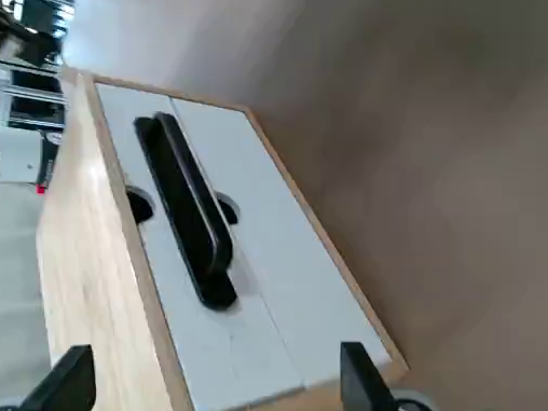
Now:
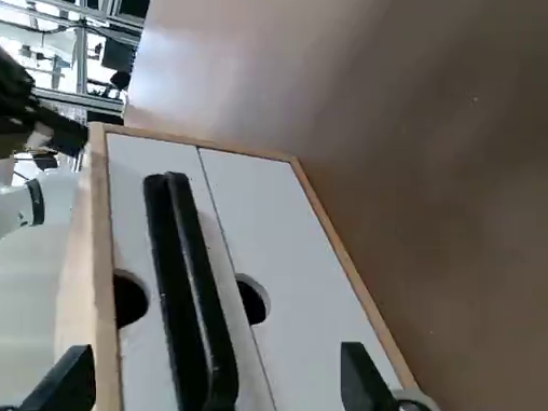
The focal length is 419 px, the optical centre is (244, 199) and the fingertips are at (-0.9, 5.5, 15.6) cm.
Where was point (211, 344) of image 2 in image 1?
[212, 226]
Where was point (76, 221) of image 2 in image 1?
[66, 160]
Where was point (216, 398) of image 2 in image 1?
[218, 261]
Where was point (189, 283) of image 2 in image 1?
[189, 190]
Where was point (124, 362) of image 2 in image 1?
[146, 247]
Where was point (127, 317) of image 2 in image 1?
[140, 217]
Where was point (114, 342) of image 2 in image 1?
[137, 232]
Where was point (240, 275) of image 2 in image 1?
[216, 193]
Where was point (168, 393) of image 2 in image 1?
[181, 265]
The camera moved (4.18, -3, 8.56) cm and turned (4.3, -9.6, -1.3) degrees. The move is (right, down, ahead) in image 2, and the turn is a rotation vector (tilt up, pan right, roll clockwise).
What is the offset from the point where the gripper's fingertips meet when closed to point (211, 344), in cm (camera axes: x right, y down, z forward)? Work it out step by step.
Match in image 1: (212, 226)
Lens distortion: small
Without the rotation = (212, 226) rotated by (-4.3, 9.6, 1.3) degrees = (281, 258)
Shift in y = 258 - 344 = -86 px
Pixels from centre = 258 - 199 = 59 px
Depth = (focal length × move down - pixels from centre × move ahead) / shift = (419 × (-3) - 59 × 8.56) / (-86) = (-1257 - 505.04) / (-86) = -1762.04 / (-86) = 20.5 cm
Right of the camera = (x - centre x) × depth / focal length = (211 - 244) × 20.5 / 419 = -1.6 cm
Down from the camera = (y - centre y) × depth / focal length = (344 - 199) × 20.5 / 419 = 7.1 cm
From the fingertips = (right, down, depth) - fingertips = (-1.6, 7.1, 20.5) - (-0.9, 5.5, 15.6) = (-0.7, 1.6, 4.9) cm
Between the fingers? no
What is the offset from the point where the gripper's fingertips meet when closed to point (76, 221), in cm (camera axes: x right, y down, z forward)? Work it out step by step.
Match in image 1: (66, 160)
Lens distortion: small
Without the rotation = (66, 160) rotated by (-4.3, 9.6, 1.3) degrees = (145, 190)
Shift in x = 145 - 76 = 69 px
Pixels from centre = 145 - 244 = -99 px
Depth = (focal length × move right - pixels from centre × move ahead) / shift = (419 × 4.18 - (-99) × 8.56) / 69 = (1751.42 - (-847.44)) / 69 = 2598.86 / 69 = 37.7 cm
Right of the camera = (x - centre x) × depth / focal length = (76 - 244) × 37.7 / 419 = -15.1 cm
Down from the camera = (y - centre y) × depth / focal length = (221 - 199) × 37.7 / 419 = 2.0 cm
From the fingertips = (right, down, depth) - fingertips = (-15.1, 2.0, 37.7) - (-0.9, 5.5, 15.6) = (-14.2, -3.5, 22.1) cm
Between the fingers? no
